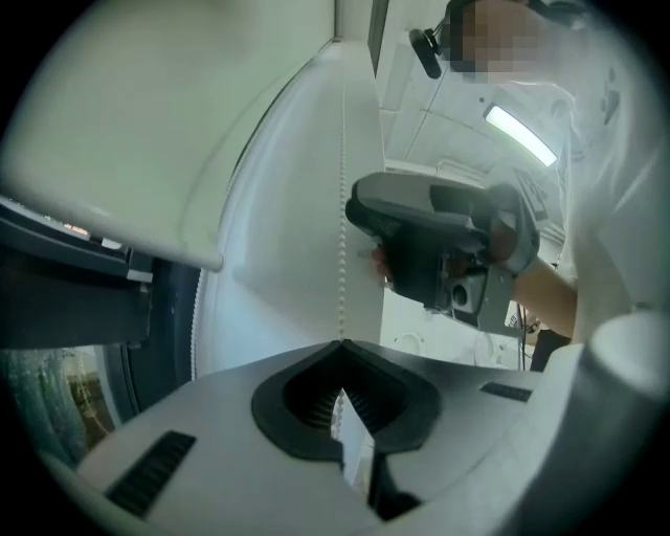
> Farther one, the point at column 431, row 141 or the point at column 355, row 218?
The point at column 431, row 141 lies farther out.
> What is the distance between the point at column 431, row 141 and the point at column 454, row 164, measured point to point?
0.41m or so.
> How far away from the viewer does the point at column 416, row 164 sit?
Close to 1.44m.
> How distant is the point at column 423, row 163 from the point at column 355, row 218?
2.29m or so.
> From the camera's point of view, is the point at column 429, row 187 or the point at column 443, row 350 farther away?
The point at column 443, row 350 is the more distant one.
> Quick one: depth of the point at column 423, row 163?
Estimated at 1.67m.
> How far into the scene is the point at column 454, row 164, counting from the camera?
The point at column 454, row 164 sits about 1.44m away.
